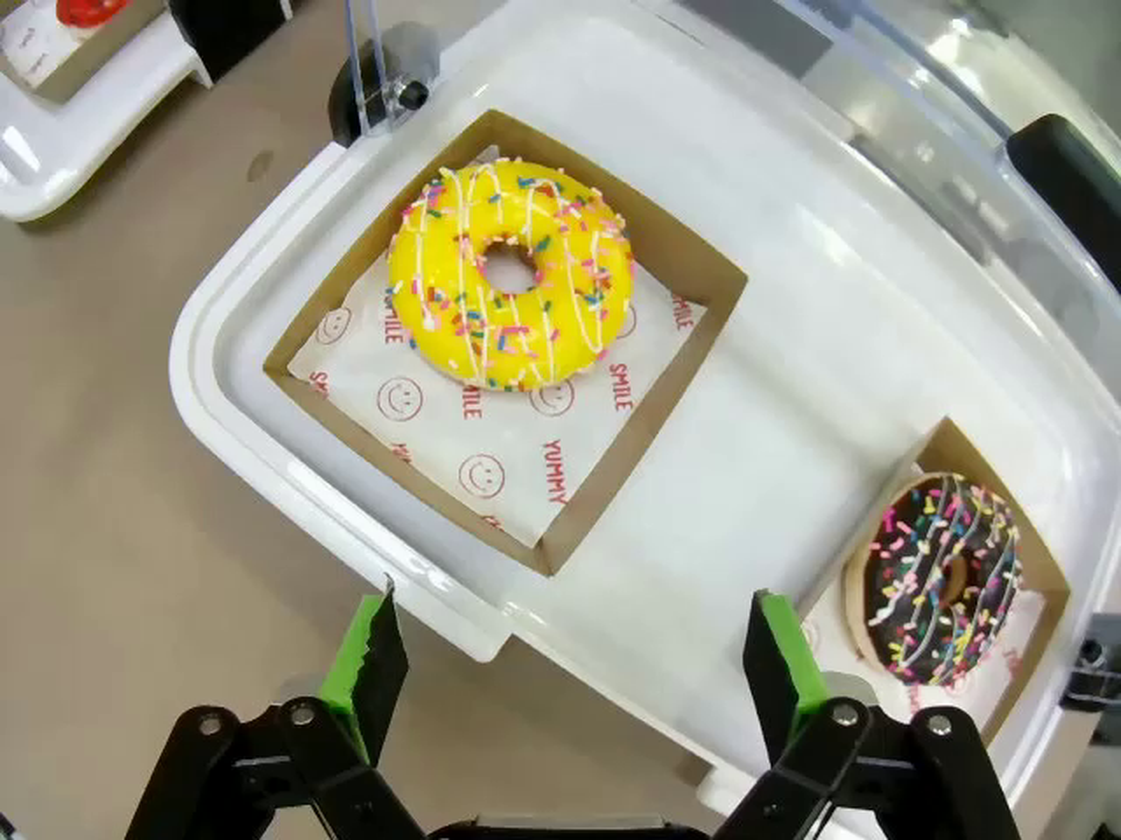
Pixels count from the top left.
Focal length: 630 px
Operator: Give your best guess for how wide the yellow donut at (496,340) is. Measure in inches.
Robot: around 3.5 in
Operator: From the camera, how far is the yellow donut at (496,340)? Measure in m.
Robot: around 0.220 m
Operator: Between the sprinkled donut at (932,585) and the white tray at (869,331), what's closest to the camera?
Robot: the sprinkled donut
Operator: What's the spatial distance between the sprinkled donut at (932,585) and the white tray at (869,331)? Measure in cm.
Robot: around 12.5 cm
